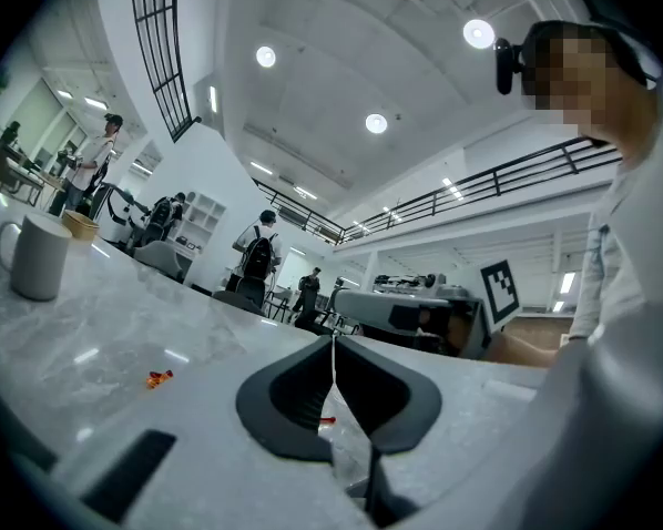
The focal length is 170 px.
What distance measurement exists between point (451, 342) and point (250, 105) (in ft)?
23.97

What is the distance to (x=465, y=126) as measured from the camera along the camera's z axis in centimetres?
266.2

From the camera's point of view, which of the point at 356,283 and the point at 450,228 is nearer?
the point at 450,228

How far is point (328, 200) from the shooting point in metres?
7.57

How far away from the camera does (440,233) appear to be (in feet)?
8.55

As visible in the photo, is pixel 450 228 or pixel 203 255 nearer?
pixel 450 228

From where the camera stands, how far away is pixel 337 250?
233.81 inches

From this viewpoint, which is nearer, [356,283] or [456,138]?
[456,138]

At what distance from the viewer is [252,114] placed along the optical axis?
431.2 cm

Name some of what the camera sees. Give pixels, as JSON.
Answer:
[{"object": "cup", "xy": [40, 256]}, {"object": "star", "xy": [159, 379]}]

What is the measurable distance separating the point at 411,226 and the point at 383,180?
3.24 metres

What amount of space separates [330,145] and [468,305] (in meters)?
6.42

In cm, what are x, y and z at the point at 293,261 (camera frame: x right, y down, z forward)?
(-135.1, -13.2, 582.0)

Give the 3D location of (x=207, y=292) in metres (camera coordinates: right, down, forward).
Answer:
(-2.730, 0.636, 3.215)

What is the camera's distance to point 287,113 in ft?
13.56

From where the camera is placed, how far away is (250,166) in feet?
21.65

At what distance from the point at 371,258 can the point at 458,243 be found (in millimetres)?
1962

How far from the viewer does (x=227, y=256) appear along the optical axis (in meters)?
3.29
